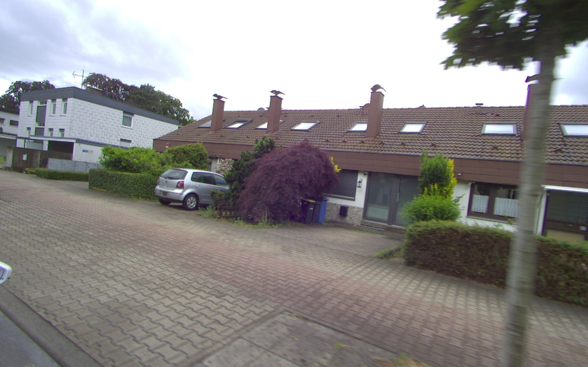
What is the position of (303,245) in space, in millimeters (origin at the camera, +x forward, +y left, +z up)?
(7271, -197, -1236)

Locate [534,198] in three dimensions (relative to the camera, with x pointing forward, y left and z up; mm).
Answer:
(1673, -1323, -37)

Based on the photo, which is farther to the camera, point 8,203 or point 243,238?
point 8,203

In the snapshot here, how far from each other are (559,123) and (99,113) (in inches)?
1375

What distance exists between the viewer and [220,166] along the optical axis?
1607cm

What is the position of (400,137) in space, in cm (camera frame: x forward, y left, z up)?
(1373, -476, 237)

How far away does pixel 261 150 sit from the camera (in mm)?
11221

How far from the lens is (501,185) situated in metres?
10.5

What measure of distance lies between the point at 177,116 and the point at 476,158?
71.3 m

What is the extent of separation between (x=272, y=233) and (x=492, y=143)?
9350 millimetres

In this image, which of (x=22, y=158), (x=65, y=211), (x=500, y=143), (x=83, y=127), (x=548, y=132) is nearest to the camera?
(x=548, y=132)

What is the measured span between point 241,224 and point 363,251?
381 centimetres

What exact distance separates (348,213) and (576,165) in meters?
7.63

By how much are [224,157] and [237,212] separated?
24.3 ft

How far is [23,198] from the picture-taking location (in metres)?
9.42

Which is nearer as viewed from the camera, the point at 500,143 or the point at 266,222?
the point at 266,222

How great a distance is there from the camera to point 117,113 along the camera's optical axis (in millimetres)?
30593

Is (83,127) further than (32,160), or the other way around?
(83,127)

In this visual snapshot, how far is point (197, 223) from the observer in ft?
28.3

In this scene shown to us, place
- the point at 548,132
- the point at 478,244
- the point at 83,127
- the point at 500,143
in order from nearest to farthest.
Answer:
the point at 548,132 → the point at 478,244 → the point at 500,143 → the point at 83,127

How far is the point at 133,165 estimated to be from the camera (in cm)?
1257

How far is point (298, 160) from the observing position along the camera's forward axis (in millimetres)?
9756

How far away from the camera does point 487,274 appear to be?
18.8 feet
